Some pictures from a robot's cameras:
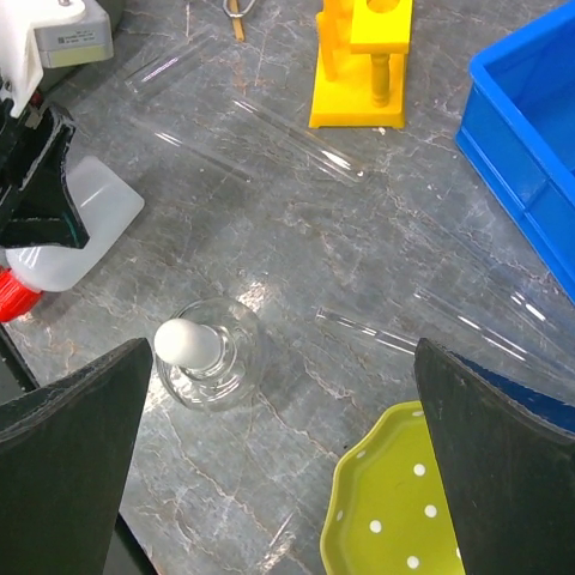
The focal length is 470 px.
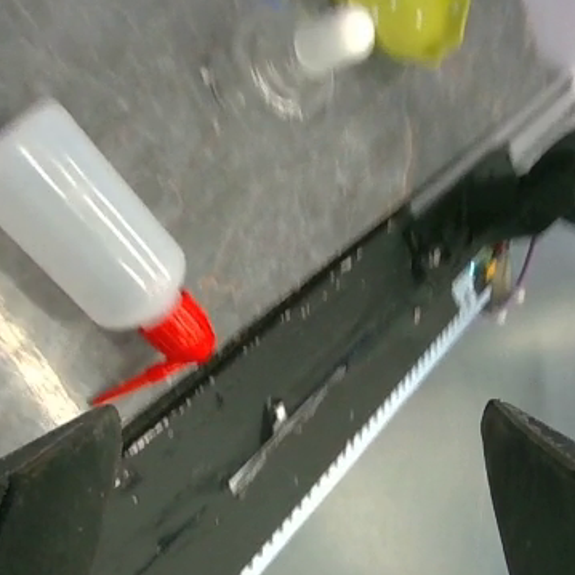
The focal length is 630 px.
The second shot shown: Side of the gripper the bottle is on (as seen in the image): left
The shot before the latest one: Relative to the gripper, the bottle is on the left.
